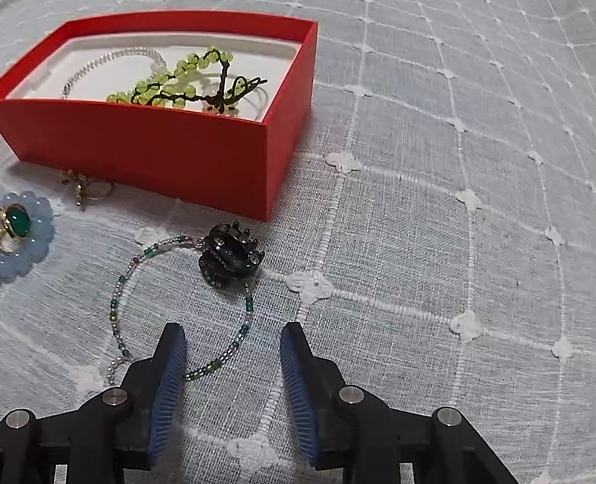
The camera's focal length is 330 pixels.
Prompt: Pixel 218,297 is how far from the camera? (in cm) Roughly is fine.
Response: Looks like 13 centimetres.

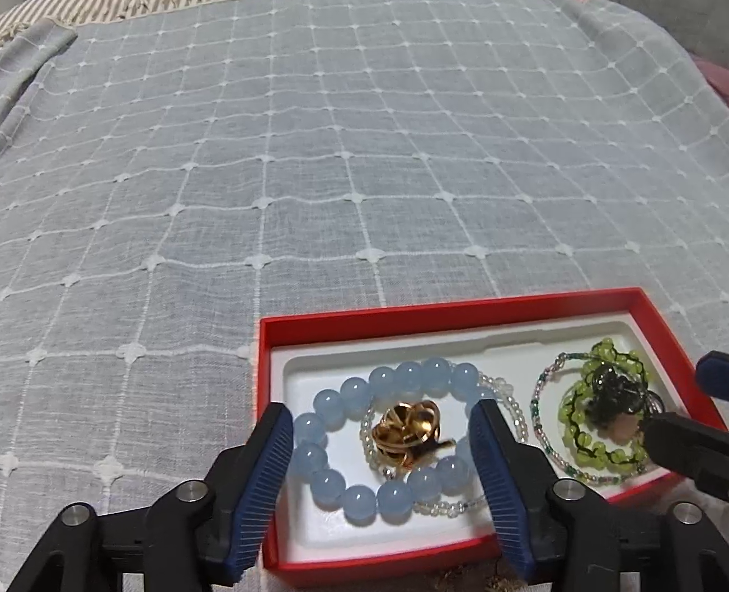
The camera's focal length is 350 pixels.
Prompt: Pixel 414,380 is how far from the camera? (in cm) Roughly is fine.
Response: Looks like 14 centimetres.

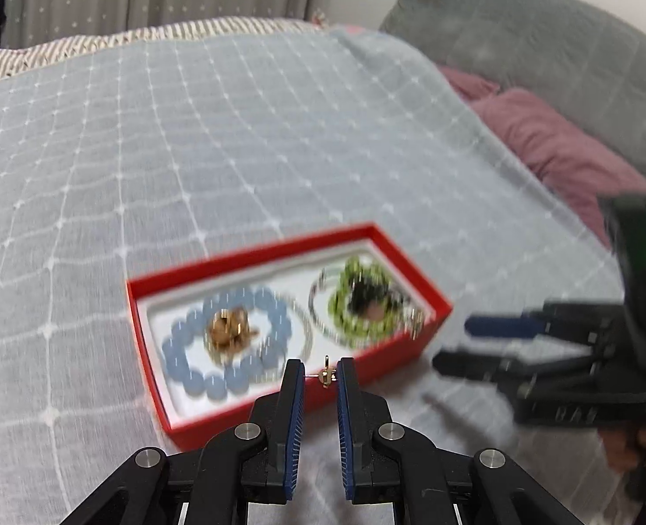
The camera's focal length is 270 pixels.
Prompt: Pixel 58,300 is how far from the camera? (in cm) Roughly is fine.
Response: Looks like 18 centimetres.

